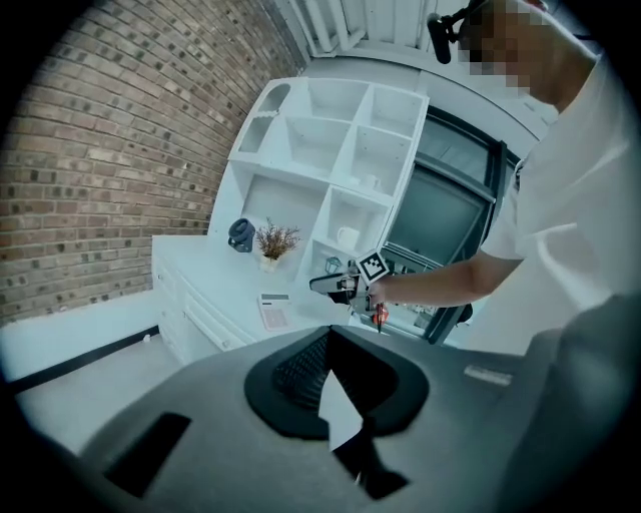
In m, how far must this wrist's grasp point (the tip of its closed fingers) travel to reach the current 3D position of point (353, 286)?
0.263

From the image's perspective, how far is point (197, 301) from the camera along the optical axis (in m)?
0.414

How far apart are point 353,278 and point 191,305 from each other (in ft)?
1.872

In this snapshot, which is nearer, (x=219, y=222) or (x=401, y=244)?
(x=219, y=222)

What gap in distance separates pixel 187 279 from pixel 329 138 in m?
1.003

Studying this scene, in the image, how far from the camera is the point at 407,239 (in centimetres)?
120.8

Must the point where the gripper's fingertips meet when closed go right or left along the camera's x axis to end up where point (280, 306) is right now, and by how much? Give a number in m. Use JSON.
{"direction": "left", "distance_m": 0.153}

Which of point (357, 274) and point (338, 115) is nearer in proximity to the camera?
point (357, 274)

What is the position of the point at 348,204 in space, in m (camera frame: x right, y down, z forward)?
(0.139, -0.287, 0.840)

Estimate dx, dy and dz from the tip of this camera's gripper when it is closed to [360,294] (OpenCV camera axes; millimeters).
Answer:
(79, 42, 239)

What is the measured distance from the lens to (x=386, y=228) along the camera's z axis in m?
0.592

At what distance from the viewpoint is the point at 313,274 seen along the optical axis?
779mm

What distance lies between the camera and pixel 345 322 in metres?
0.572

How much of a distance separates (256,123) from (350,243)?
0.954m

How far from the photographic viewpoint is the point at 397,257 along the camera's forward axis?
114.9 cm

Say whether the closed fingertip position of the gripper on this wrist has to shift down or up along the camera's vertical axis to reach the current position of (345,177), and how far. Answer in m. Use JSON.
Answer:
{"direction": "up", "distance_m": 0.454}

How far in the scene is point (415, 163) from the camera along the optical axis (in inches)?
41.65

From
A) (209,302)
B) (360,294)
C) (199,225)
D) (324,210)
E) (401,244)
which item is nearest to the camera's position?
(360,294)

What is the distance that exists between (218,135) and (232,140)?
121 mm

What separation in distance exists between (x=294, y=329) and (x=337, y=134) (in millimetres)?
953

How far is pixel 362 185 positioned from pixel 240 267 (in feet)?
2.221

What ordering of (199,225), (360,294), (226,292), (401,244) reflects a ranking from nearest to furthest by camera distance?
(360,294) → (226,292) → (199,225) → (401,244)

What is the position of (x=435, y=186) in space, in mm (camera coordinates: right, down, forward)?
(968, -591, 1075)

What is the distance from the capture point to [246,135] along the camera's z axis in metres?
0.733

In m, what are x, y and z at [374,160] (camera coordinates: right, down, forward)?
(0.296, -0.554, 0.783)

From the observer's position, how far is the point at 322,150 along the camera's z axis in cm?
86.2

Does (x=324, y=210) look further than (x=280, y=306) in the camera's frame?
Yes
